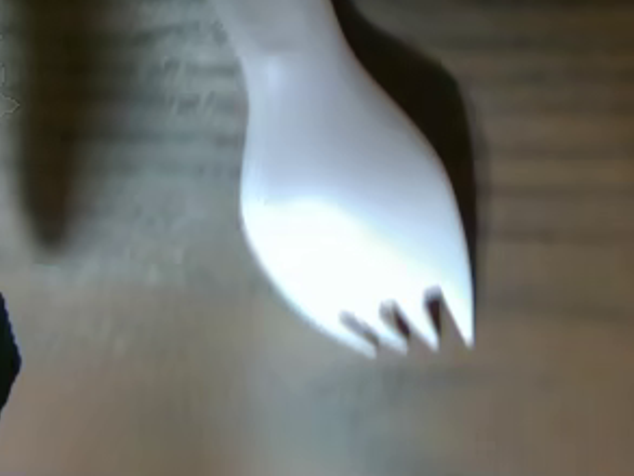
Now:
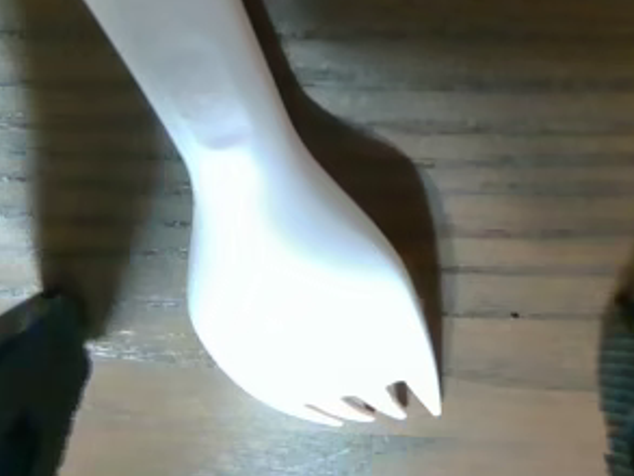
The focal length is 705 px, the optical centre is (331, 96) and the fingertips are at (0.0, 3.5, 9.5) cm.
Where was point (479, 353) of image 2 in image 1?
[516, 280]
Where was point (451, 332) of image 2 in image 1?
[486, 257]
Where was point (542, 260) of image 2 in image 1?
[589, 184]
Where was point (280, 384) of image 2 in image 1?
[322, 291]
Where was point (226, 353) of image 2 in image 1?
[274, 257]
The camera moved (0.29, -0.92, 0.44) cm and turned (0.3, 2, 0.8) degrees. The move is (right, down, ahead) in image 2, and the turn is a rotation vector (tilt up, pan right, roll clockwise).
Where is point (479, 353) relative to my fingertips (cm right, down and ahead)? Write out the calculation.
Same point in image 1: (516, 280)
Lens distortion: small
With the camera's turn undone = (516, 280) rotated by (-0.3, -2, -0.8) degrees = (493, 280)
Parallax in y = 280 - 353 = -73 px
Pixels from centre = 280 - 96 = 184 px
Depth = (focal length · move down - pixels from centre · move ahead) / parallax = (705 · (-0.92) - 184 · 0.44) / (-73) = (-648.6 - 80.96) / (-73) = -729.56 / (-73) = 10.0 cm
Right of the camera = (x - centre x) · depth / focal length = (479 - 331) · 10.0 / 705 = 2.1 cm
Down from the camera = (y - centre y) · depth / focal length = (353 - 96) · 10.0 / 705 = 3.6 cm
From the fingertips = (right, down, depth) - fingertips = (2.1, 3.6, 10.0) - (0.0, 3.5, 9.5) = (2.1, 0.1, 0.5) cm
Between the fingers? maybe
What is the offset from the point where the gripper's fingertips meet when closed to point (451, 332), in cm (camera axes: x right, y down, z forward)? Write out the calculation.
Same point in image 1: (486, 257)
Lens distortion: small
With the camera's turn undone = (486, 257) rotated by (-0.3, -2, -0.8) degrees = (463, 258)
Parallax in y = 258 - 332 = -74 px
Pixels from centre = 258 - 96 = 162 px
Depth = (focal length · move down - pixels from centre · move ahead) / parallax = (705 · (-0.92) - 162 · 0.44) / (-74) = (-648.6 - 71.28) / (-74) = -719.88 / (-74) = 9.7 cm
Right of the camera = (x - centre x) · depth / focal length = (451 - 331) · 9.7 / 705 = 1.7 cm
Down from the camera = (y - centre y) · depth / focal length = (332 - 96) · 9.7 / 705 = 3.2 cm
From the fingertips = (right, down, depth) - fingertips = (1.7, 3.2, 9.7) - (0.0, 3.5, 9.5) = (1.7, -0.3, 0.2) cm
Between the fingers? yes
